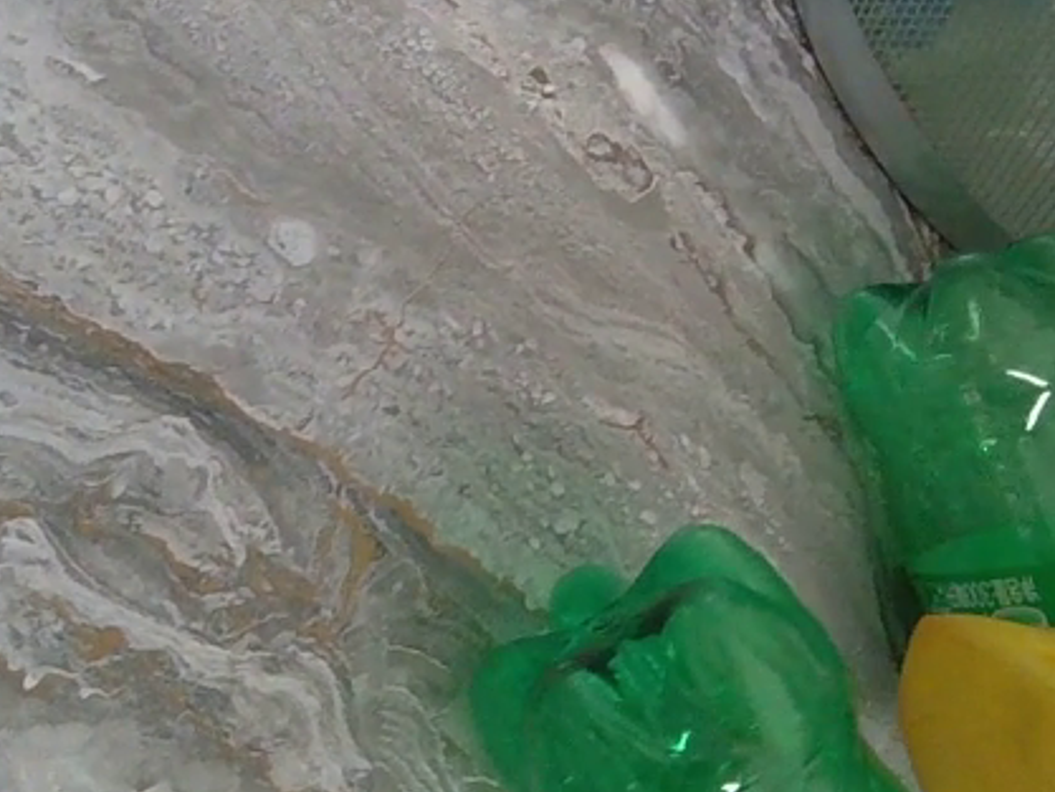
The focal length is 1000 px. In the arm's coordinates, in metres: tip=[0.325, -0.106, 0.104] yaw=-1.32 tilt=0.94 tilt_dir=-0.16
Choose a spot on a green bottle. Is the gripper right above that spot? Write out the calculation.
Green bottle: at (671, 745)
Where the gripper would land: (152, 692)
Offset right in the image ≈ 0.071 m
Offset up in the image ≈ -0.008 m
Image right, in the arm's axes = (cos(yaw), sin(yaw)) = (cos(-1.32), sin(-1.32)) = (0.248, -0.969)
Image up, in the arm's axes = (-sin(yaw), cos(yaw)) = (0.969, 0.248)
Move = offset right * image right + offset up * image up = 0.071 * (0.248, -0.969) + (-0.008) * (0.969, 0.248) = (0.010, -0.071) m
Goal = tip + move = (0.325, -0.106) + (0.010, -0.071) = (0.335, -0.177) m
Distance to move = sqrt(0.010^2 + (-0.071)^2) = 0.072 m
Lined up (within 0.02 m)? 0.072 >= 0.02, so no
